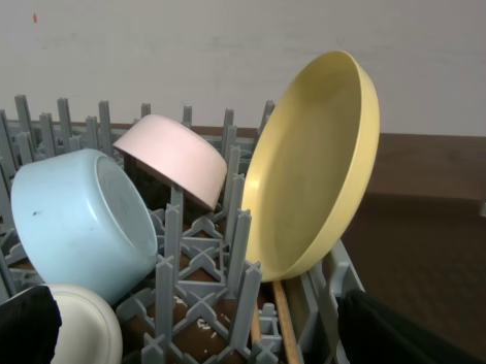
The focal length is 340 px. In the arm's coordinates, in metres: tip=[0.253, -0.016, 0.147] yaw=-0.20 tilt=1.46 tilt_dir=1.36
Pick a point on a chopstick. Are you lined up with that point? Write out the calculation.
Chopstick: at (285, 330)
Where the gripper would land if it went straight down: below the image
Gap right in the image ≈ 0.076 m
Gap up in the image ≈ 0.088 m
Image right, in the arm's axes = (cos(yaw), sin(yaw)) = (cos(-0.20), sin(-0.20)) = (0.980, -0.199)
Image up, in the arm's axes = (-sin(yaw), cos(yaw)) = (0.199, 0.980)
Move = gap right * image right + gap up * image up = 0.076 * (0.980, -0.199) + 0.088 * (0.199, 0.980) = (0.092, 0.071) m
New position = tip + move = (0.253, -0.016) + (0.092, 0.071) = (0.345, 0.055) m
Distance to move = sqrt(0.092^2 + 0.071^2) = 0.116 m
Lined up (within 0.02 m)? 0.116 >= 0.02, so no
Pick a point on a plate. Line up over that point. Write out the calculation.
Plate: at (311, 164)
Where the gripper would land if it went straight down: below the image
Gap right in the image ≈ 0.098 m
Gap up in the image ≈ 0.181 m
Image right, in the arm's axes = (cos(yaw), sin(yaw)) = (cos(-0.20), sin(-0.20)) = (0.980, -0.199)
Image up, in the arm's axes = (-sin(yaw), cos(yaw)) = (0.199, 0.980)
Move = gap right * image right + gap up * image up = 0.098 * (0.980, -0.199) + 0.181 * (0.199, 0.980) = (0.132, 0.158) m
New position = tip + move = (0.253, -0.016) + (0.132, 0.158) = (0.385, 0.142) m
Distance to move = sqrt(0.132^2 + 0.158^2) = 0.206 m
Lined up to begin with (within 0.02 m)? 0.206 >= 0.02, so no
